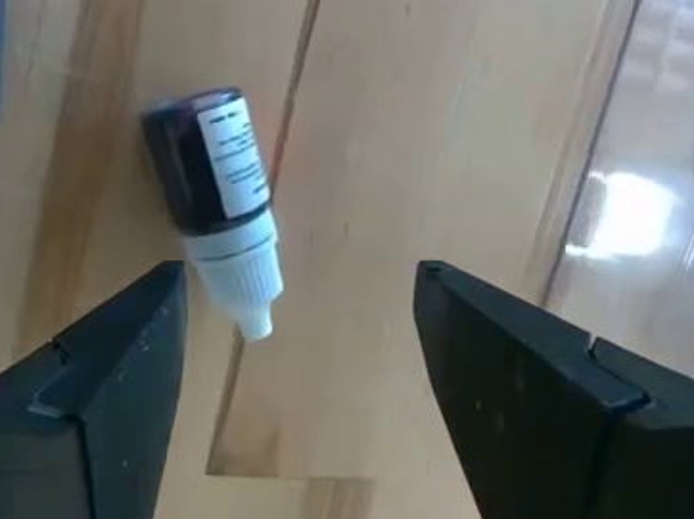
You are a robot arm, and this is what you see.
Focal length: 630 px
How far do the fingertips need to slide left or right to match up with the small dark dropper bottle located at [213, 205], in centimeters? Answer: Left by 1.8 centimeters.
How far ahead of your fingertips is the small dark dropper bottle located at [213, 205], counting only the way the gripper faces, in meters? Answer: 0.007 meters.
